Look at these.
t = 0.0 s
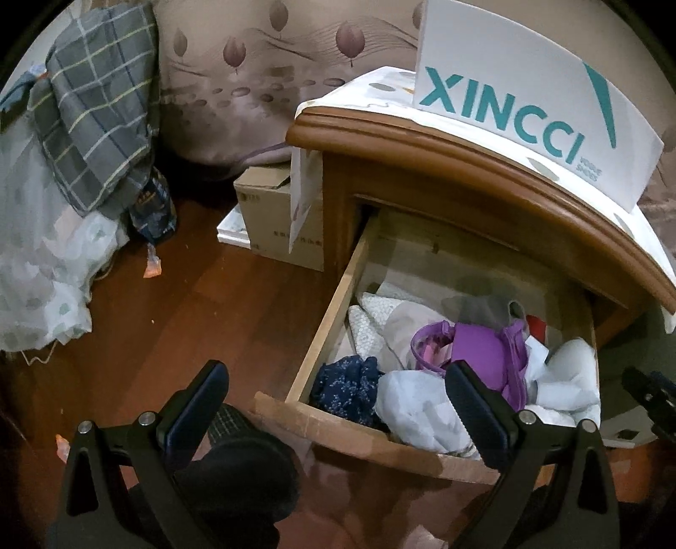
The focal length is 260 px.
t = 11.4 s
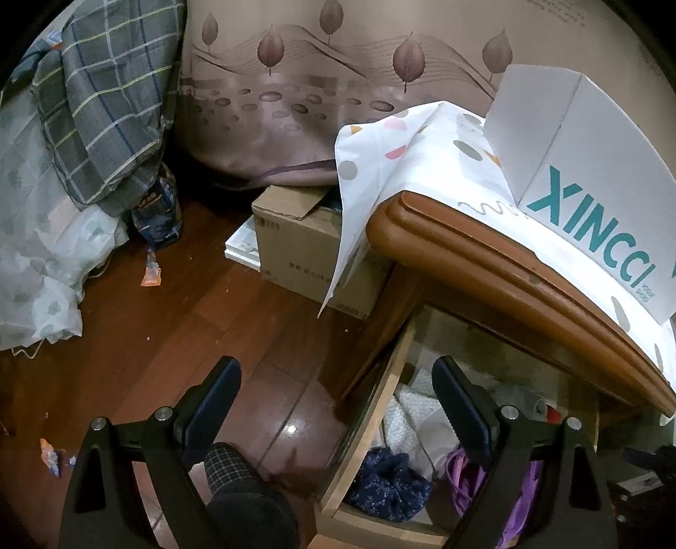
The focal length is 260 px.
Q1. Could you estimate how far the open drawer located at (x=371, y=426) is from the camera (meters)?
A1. 0.201

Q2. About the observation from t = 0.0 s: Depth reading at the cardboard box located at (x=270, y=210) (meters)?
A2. 0.565

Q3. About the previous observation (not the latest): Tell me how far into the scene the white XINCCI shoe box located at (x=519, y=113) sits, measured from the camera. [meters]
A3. 0.145

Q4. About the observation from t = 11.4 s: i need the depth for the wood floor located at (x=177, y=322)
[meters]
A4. 0.571

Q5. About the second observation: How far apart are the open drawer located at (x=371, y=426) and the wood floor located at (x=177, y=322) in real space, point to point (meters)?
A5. 0.573

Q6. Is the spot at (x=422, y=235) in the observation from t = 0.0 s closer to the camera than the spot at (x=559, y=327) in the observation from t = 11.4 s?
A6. No.

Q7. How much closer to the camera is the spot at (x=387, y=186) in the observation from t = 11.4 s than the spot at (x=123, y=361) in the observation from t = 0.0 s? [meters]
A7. 0.348

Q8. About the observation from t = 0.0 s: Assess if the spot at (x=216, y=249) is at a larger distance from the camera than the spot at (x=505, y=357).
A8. Yes.

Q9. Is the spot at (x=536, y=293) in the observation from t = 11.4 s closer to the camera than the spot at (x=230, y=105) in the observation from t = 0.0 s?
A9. Yes.

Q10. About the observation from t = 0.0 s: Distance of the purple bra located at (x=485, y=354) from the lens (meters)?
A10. 0.193

